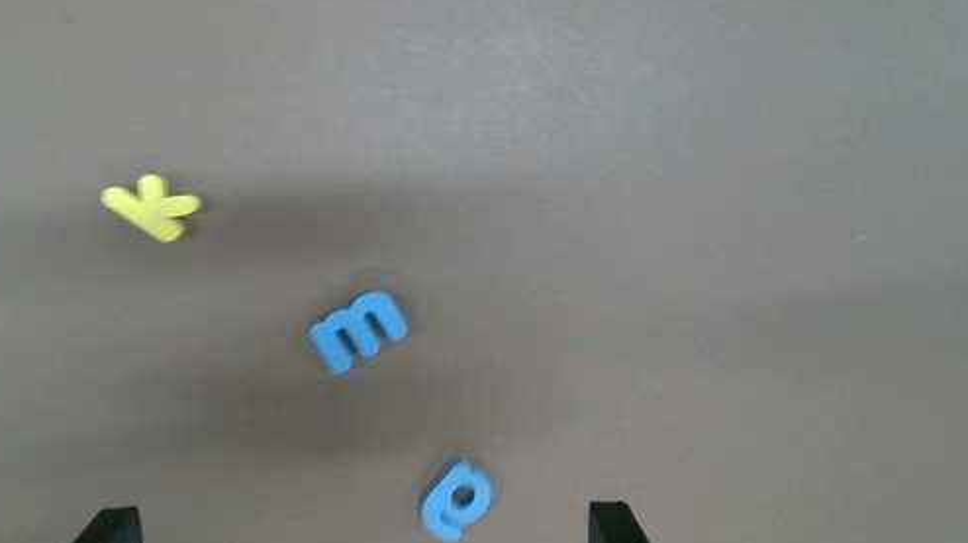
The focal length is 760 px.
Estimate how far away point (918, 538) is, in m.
0.348
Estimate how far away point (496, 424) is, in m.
0.334
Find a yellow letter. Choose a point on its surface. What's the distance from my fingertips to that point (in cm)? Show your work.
Where the fingertips would meet: pixel (365, 522), depth ≈ 16.4 cm
Yellow letter: pixel (151, 204), depth ≈ 30.9 cm
Ahead = object depth - fingertip depth = 30.9 - 16.4 = 14.5 cm
Right of the fingertips ≈ -9.7 cm
Down from the fingertips ≈ -7.7 cm
Straight-line distance = √(ahead² + right² + down²) = √(14.5² + (-9.7)² + (-7.7)²) = 19.1 cm
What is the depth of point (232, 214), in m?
0.318
